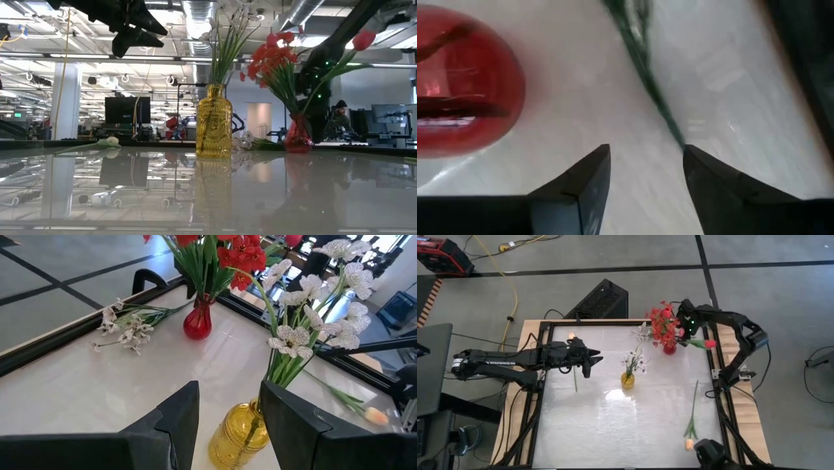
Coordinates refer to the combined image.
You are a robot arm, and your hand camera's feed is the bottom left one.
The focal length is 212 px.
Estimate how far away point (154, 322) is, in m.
0.507
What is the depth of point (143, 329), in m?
0.475
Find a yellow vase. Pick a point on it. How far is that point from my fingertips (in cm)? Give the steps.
Where the fingertips would meet: at (230, 391), depth ≈ 11.0 cm
Yellow vase: at (245, 430), depth ≈ 26.4 cm
Forward = object depth − fingertip depth = 26.4 − 11.0 = 15.4 cm
Right of the fingertips ≈ 3.4 cm
Down from the fingertips ≈ 7.6 cm
Distance = √(forward² + right² + down²) = √(15.4² + 3.4² + 7.6²) = 17.5 cm
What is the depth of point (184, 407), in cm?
7.5
